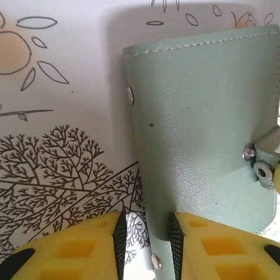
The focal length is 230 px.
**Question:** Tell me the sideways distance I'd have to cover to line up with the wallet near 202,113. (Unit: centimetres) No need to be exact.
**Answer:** right by 2

